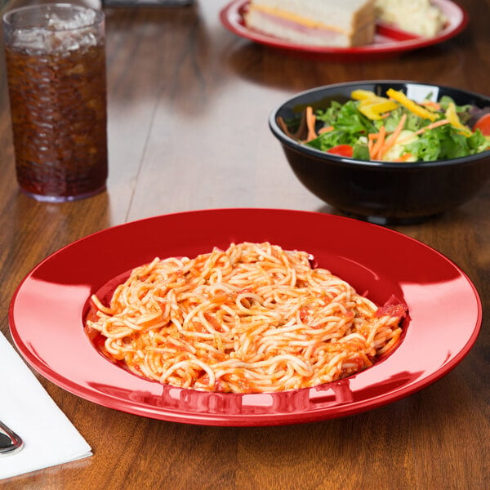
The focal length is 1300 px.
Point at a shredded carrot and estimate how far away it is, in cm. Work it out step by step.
Pixel: (392, 137)
Edge pixels: (379, 158), (406, 114)
Size in pixels = √((406 - 379)² + (158 - 114)²) = 52 px
True size ≈ 3.9 cm
Depth = focal length · true size / size in pixels = 1300 · 3.9 / 52 = 97.5 cm
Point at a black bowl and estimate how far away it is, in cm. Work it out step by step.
Pixel: (383, 178)
Edge pixels: (273, 134), (483, 184)
Size in pixels = √((483 - 273)² + (184 - 134)²) = 216 px
True size ≈ 15.8 cm
Depth = focal length · true size / size in pixels = 1300 · 15.8 / 216 = 95.1 cm
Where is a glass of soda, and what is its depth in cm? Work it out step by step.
Pixel: (58, 100)
Edge pixels: (51, 5), (64, 199)
Size in pixels = √((64 - 51)² + (199 - 5)²) = 194 px
True size ≈ 15.0 cm
Depth = focal length · true size / size in pixels = 1300 · 15.0 / 194 = 100.5 cm
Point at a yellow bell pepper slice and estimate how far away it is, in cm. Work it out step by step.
Pixel: (411, 104)
Edge pixels: (387, 90), (434, 119)
Size in pixels = √((434 - 387)² + (119 - 90)²) = 55 px
True size ≈ 4.4 cm
Depth = focal length · true size / size in pixels = 1300 · 4.4 / 55 = 104.0 cm
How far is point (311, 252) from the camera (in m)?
0.905
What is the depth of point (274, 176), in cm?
108.8
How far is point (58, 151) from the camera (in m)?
1.007
